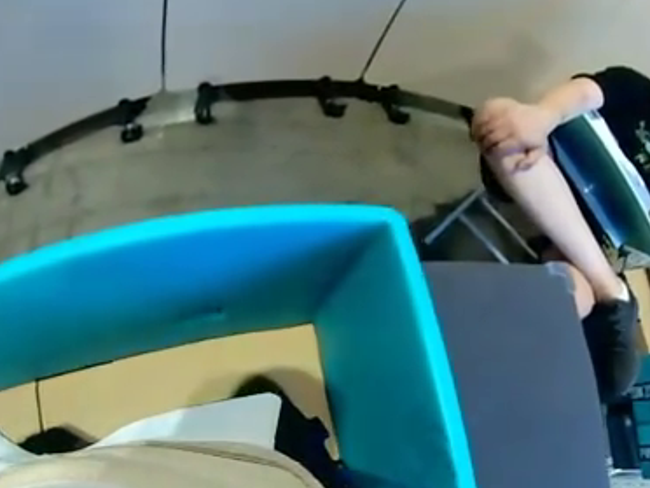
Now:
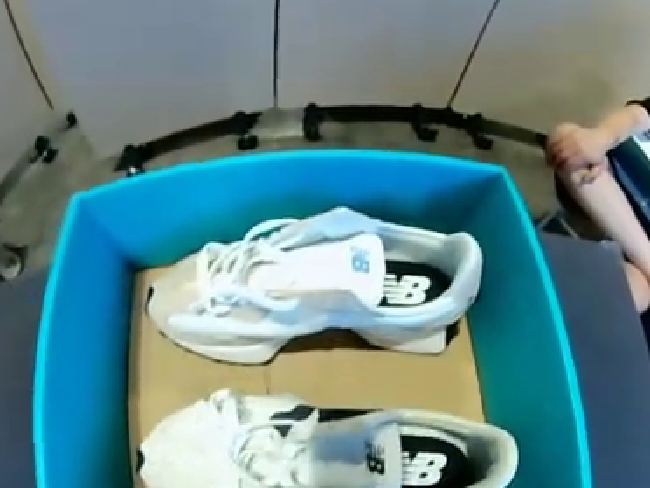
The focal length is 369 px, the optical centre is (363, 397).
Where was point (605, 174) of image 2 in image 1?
[544, 159]
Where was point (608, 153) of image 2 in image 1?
[550, 134]
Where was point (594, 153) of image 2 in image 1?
[533, 135]
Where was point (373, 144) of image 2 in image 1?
[271, 124]
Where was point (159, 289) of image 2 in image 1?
out of view
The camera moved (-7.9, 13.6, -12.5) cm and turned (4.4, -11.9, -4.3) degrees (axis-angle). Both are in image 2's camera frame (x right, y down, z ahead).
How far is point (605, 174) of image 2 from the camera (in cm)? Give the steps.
Same point in image 1: (544, 159)
Lens distortion: too large to triangulate
Depth ≈ 61.5 cm
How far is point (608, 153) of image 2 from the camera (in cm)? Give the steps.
Same point in image 1: (550, 134)
Lens distortion: too large to triangulate
Depth ≈ 69.0 cm
